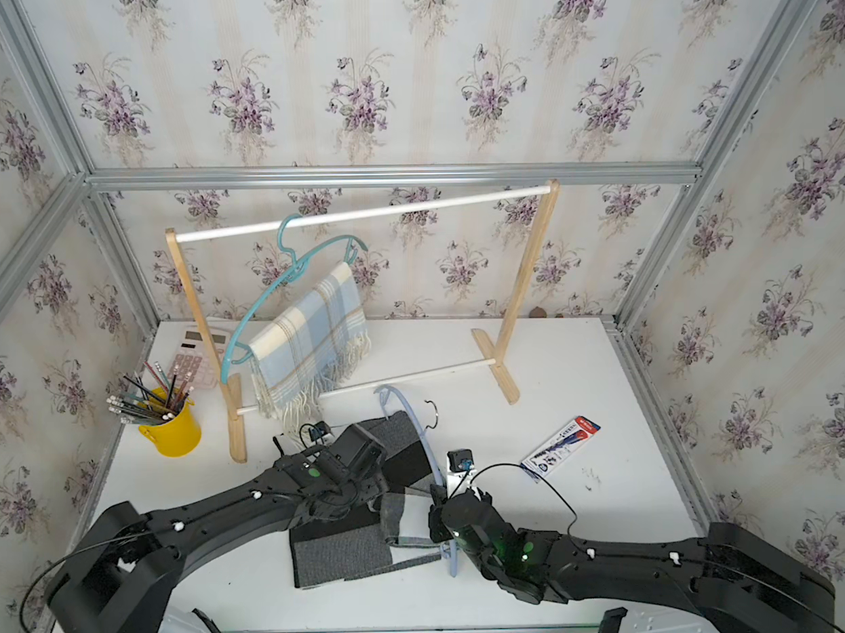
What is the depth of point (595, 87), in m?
0.875
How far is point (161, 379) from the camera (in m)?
0.947
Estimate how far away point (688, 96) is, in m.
0.882
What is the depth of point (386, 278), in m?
1.180
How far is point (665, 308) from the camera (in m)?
1.120
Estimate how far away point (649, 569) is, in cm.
50.2
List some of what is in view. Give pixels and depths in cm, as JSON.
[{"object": "blue cream plaid scarf", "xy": [315, 351], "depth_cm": 91.5}, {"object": "yellow pen cup", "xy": [178, 436], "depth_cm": 92.6}, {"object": "wooden clothes rack", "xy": [500, 362], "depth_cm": 112.9}, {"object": "red white blister package", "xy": [580, 430], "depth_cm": 101.0}]
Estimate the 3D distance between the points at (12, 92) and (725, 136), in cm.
121.8
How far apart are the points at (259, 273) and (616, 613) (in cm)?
95.6
